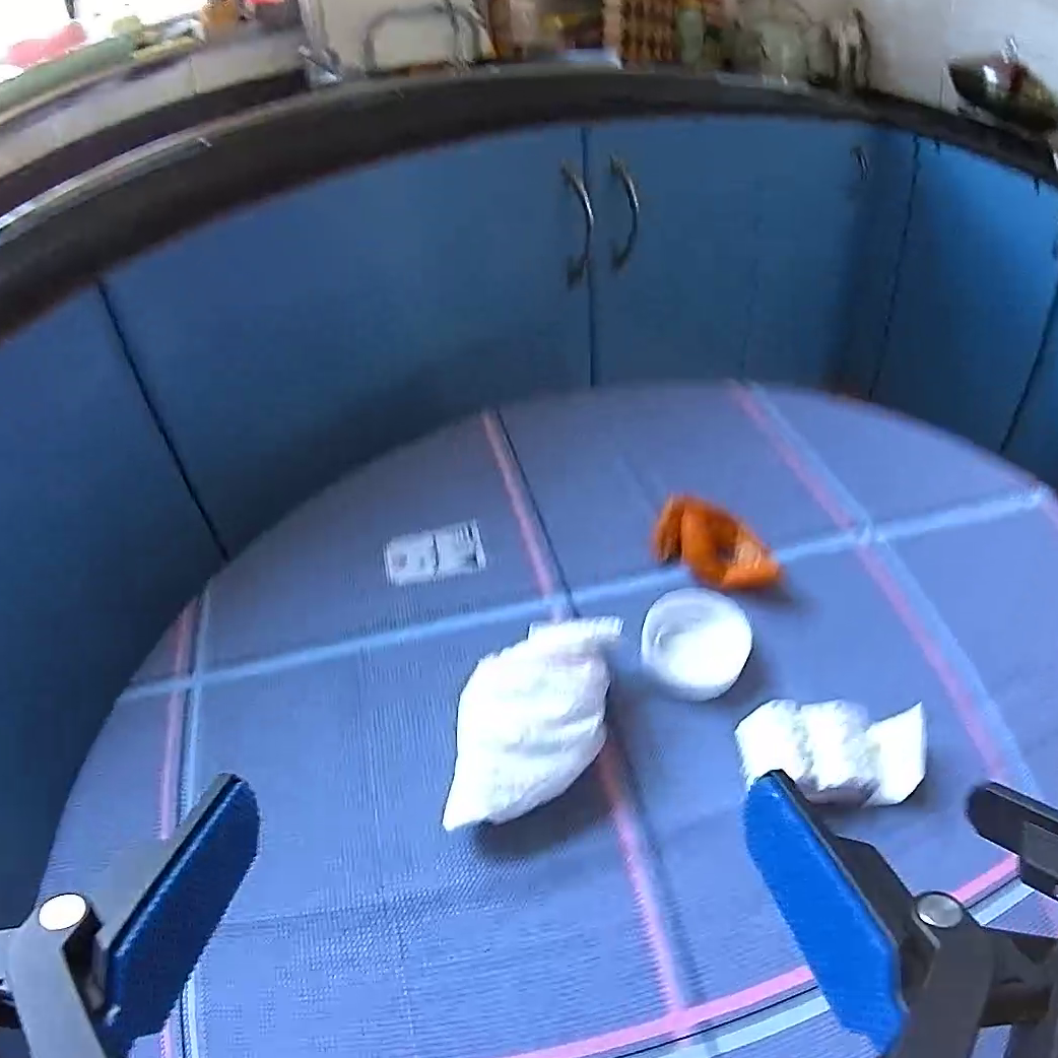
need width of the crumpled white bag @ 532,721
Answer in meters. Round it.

My estimate is 0.05 m.

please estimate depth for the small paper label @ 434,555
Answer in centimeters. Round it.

Looks like 27 cm.

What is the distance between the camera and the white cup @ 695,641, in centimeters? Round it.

Around 23 cm.

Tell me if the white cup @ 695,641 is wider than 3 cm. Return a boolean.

true

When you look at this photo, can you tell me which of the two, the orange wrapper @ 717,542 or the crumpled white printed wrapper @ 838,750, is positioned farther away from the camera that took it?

It would be the orange wrapper.

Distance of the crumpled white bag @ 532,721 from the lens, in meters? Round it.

0.19 m from the camera.

